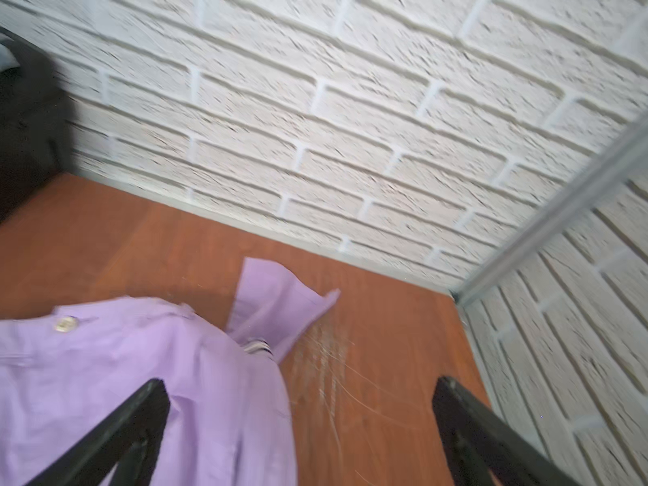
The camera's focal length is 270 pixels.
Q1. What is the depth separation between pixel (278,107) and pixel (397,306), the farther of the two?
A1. 12.1 cm

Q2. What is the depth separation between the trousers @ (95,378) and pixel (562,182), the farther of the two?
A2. 21.3 cm

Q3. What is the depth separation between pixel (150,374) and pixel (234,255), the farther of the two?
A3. 21.9 cm

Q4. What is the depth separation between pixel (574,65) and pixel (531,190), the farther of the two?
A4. 10.2 cm

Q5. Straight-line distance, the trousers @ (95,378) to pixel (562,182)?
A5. 63.0 cm

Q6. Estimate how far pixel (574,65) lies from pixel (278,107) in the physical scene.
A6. 36.8 cm

